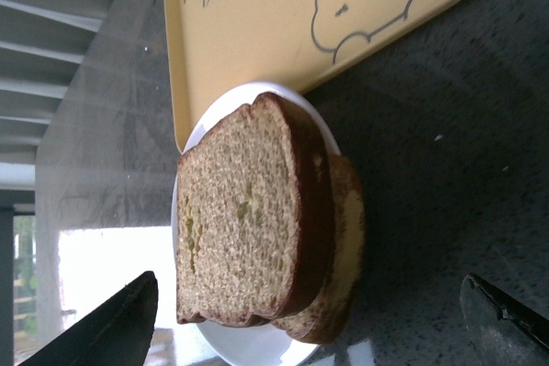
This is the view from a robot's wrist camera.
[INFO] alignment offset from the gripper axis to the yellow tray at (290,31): 0.00 m left, then 0.04 m up
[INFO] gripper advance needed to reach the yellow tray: 0.22 m
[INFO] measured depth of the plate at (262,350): 0.24 m
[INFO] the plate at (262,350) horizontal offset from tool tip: 0.02 m left
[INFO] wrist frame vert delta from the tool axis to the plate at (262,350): 0.14 m down
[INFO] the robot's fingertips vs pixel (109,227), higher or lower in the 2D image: lower
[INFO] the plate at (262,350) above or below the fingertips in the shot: below
